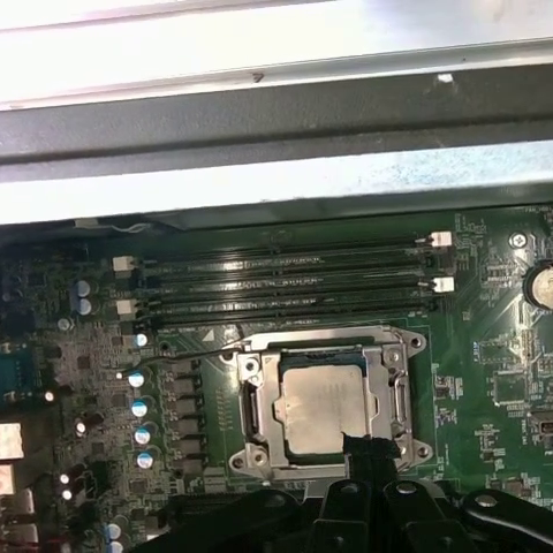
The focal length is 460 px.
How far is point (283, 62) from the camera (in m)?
0.247
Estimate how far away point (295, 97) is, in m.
0.074
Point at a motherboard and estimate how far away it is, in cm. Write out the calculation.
Position in the image: (201, 365)
Edge pixels: (288, 225), (301, 492)
Size in pixels = √((301 − 288)² + (492 − 225)²) = 267 px
Physical size ≈ 13.6 cm
Depth = focal length × physical size / size in pixels = 460 × 13.6 / 267 = 23.4 cm
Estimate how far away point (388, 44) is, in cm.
24.4
